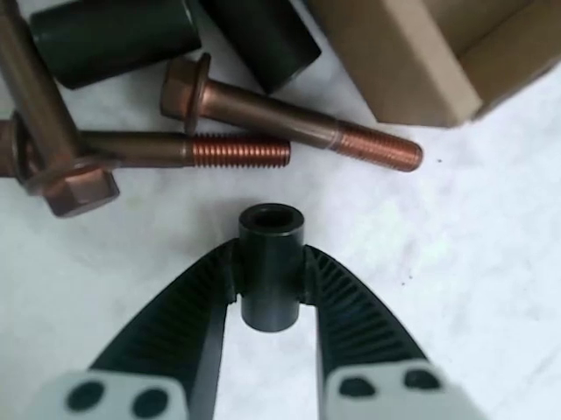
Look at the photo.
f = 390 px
distance from camera to the cardboard box at column 412, row 61 (cm)? Answer in JSON.
Answer: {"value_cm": 7.4}
Does the white worktop at column 491, row 246 sit beyond the 9 cm mark from the camera? Answer in JSON.
Answer: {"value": true}
Estimate, in the real 3D scene, the distance from the cardboard box at column 412, row 61 to the white worktop at column 491, row 246. Use cm. Answer in JSON.
Answer: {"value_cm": 8.6}
Estimate the camera's range to the short black sleeve at column 270, row 231. Use cm. Answer in JSON.
Answer: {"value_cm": 10.6}
Please report the distance between the lens and point column 535, row 267. Use cm. Answer in JSON.
Answer: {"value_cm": 14.0}
Of point column 486, row 117 and point column 50, row 31, which is a longer way from the camera? Answer in JSON.
Answer: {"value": "point column 486, row 117"}
